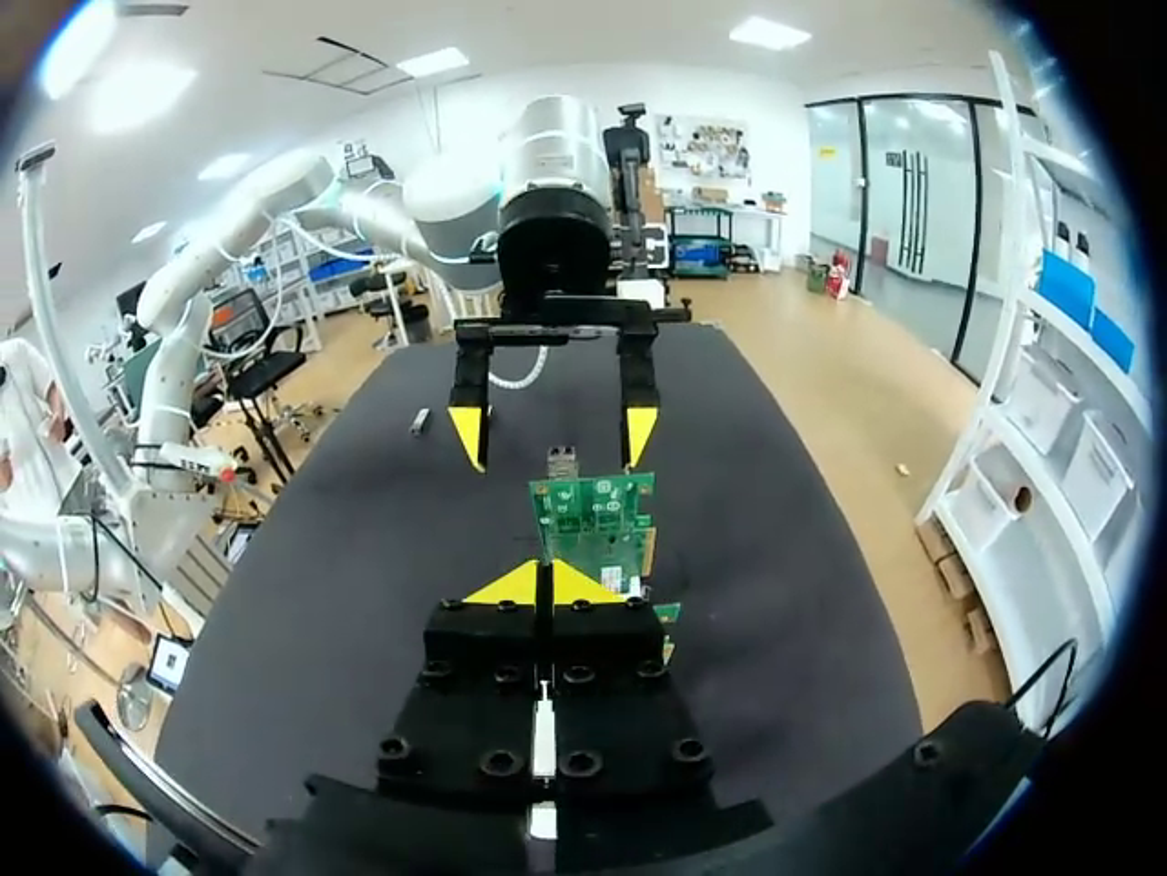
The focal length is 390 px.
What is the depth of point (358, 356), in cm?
280.4
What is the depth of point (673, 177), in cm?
315.3
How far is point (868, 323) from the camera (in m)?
2.354
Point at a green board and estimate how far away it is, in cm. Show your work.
Position in the image: (593, 524)
Endpoints: (540, 540), (653, 532)
Span in the image = sqrt((653 - 540)**2 + (540 - 532)**2) = 113 px
Physical span ~ 6.7 cm
Depth = focal length * physical span / span in the image = 390 * 6.7 / 113 = 23.1 cm
